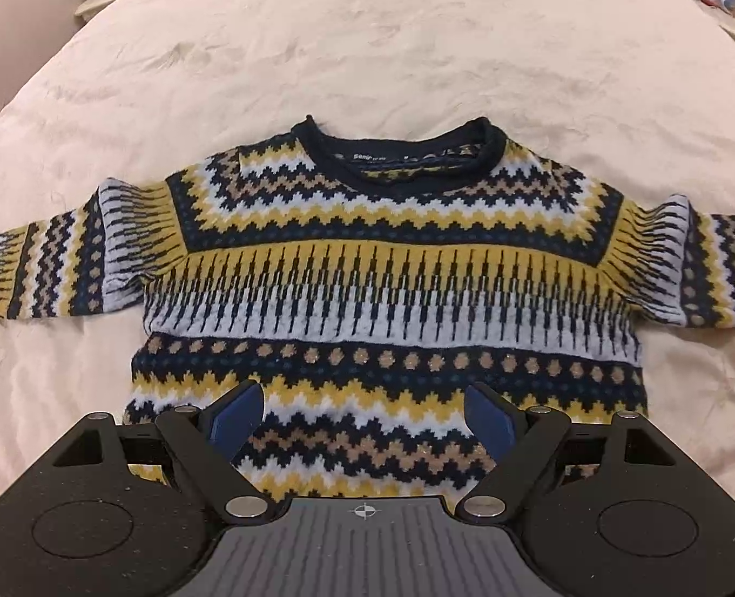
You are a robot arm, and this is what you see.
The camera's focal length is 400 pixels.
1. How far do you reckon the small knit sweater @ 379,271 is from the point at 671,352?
Somewhere around 24.7 centimeters.
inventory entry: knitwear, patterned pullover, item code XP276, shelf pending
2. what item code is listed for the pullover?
it's XP276
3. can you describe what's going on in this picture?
a patterned knit sweater in yellow, navy, white and brown is laid out flat on a cream-colored cover, with its sleeves stretched to the sides. the dark fingers of a gripper reach in from the bottom and block the view of its lower part.
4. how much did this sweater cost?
i can't tell the price of the sweater from a photo.
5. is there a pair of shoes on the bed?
no, i don't see any shoes on the bed.
